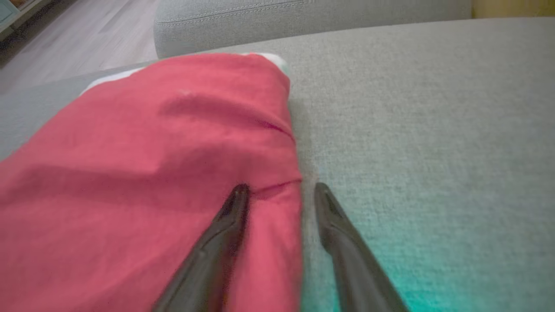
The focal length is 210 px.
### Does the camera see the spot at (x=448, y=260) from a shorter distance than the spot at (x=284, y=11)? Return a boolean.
True

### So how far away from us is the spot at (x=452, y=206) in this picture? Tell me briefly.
I'd say 9.0 cm.

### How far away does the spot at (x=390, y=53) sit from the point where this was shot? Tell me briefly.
About 15.7 cm from the camera.

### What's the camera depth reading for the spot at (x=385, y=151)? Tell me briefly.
Looks like 11.0 cm.

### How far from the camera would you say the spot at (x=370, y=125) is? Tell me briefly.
The camera is 12.0 cm from the spot at (x=370, y=125).

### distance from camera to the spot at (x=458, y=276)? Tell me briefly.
Its depth is about 7.9 cm.

